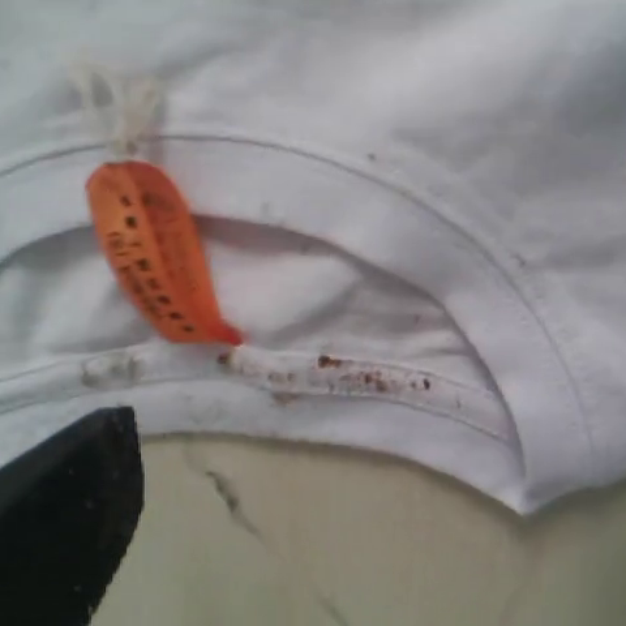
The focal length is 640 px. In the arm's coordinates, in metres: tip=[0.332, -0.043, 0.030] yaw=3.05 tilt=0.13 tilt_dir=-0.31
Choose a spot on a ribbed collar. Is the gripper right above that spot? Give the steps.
Ribbed collar: at (407, 247)
Going straight down, the gripper lands at: (418, 360)
Offset right in the picture ≈ -0.003 m
Offset up in the picture ≈ 0.029 m
Picture right, in the arm's axes = (cos(yaw), sin(yaw)) = (cos(3.05), sin(3.05)) = (-0.996, 0.091)
Picture up, in the arm's axes = (-sin(yaw), cos(yaw)) = (-0.091, -0.996)
Move = offset right * picture right + offset up * picture up = -0.003 * (-0.996, 0.091) + 0.029 * (-0.091, -0.996) = (0.000, -0.029) m
Target = tip + move = (0.332, -0.043) + (0.000, -0.029) = (0.332, -0.072) m
Distance to move = sqrt(0.000^2 + (-0.029)^2) = 0.029 m
Lined up (within 0.02 m)? 0.029 >= 0.02, so no
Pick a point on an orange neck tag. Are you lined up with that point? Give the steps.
Orange neck tag: at (153, 254)
Going straight down, the gripper lands at: (418, 360)
Offset right in the picture ≈ -0.058 m
Offset up in the picture ≈ 0.029 m
Picture right, in the arm's axes = (cos(yaw), sin(yaw)) = (cos(3.05), sin(3.05)) = (-0.996, 0.091)
Picture up, in the arm's axes = (-sin(yaw), cos(yaw)) = (-0.091, -0.996)
Move = offset right * picture right + offset up * picture up = -0.058 * (-0.996, 0.091) + 0.029 * (-0.091, -0.996) = (0.055, -0.034) m
Target = tip + move = (0.332, -0.043) + (0.055, -0.034) = (0.387, -0.077) m
Distance to move = sqrt(0.055^2 + (-0.034)^2) = 0.065 m
Lined up (within 0.02 m)? 0.065 >= 0.02, so no
